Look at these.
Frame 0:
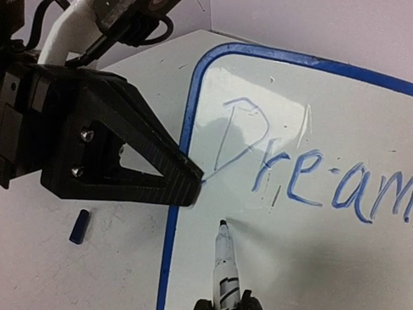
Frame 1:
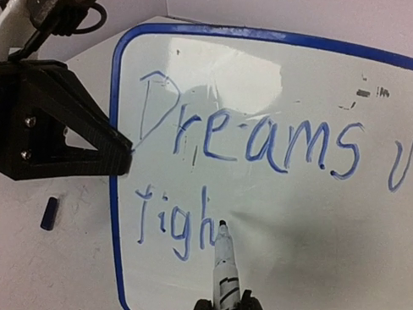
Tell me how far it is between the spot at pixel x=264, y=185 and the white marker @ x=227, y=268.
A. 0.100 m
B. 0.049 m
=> B
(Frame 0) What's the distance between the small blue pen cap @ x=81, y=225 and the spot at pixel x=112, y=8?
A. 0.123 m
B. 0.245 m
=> B
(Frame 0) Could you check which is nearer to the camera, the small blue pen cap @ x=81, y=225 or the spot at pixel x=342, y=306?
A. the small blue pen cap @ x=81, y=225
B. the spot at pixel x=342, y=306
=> B
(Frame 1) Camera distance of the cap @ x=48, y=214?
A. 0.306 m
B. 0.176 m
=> A
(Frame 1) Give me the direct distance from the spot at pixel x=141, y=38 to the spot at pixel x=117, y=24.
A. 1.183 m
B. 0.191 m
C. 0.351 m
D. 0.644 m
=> D
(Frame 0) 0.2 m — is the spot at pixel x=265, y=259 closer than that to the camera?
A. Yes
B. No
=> A
